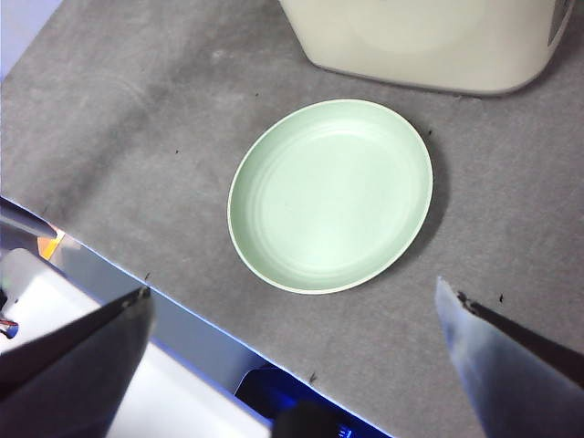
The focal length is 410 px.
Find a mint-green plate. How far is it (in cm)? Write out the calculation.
Pixel: (331, 192)
Opposite edges: (254, 272), (405, 120)
Size in the image = √((405 - 254)² + (272 - 120)²) = 214 px
Physical size ≈ 19.4 cm
Depth = focal length · physical size / size in the image = 410 · 19.4 / 214 = 37.2 cm
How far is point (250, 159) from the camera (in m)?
0.422
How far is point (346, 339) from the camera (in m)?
0.343
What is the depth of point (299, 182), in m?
0.412
